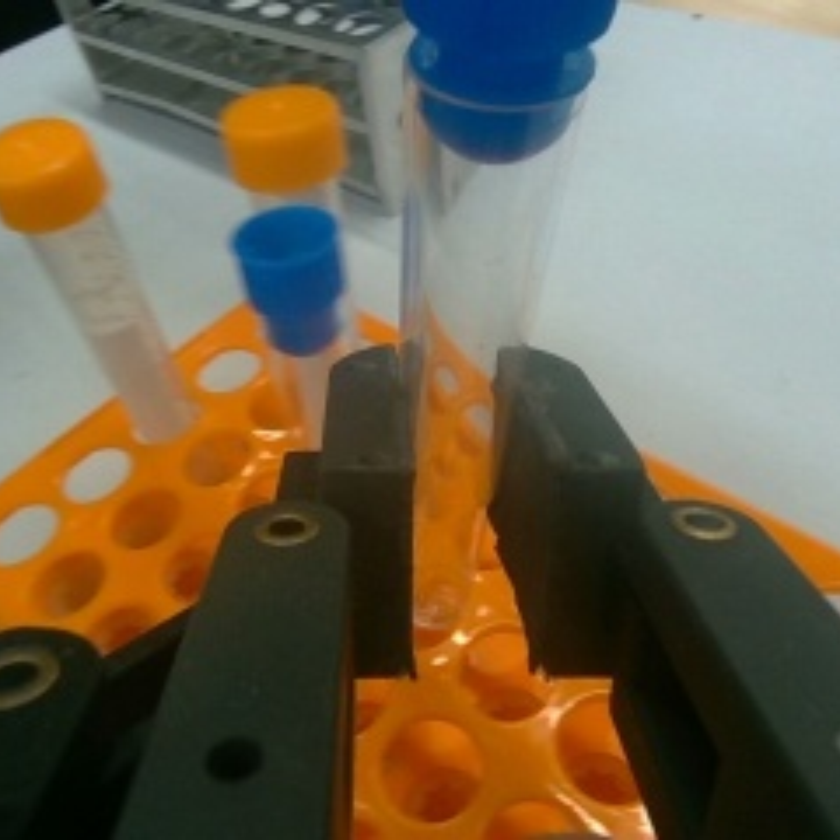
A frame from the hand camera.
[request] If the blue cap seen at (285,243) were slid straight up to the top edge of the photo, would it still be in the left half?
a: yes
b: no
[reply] a
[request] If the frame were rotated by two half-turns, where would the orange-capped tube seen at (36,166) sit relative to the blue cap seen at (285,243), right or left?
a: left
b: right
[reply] a
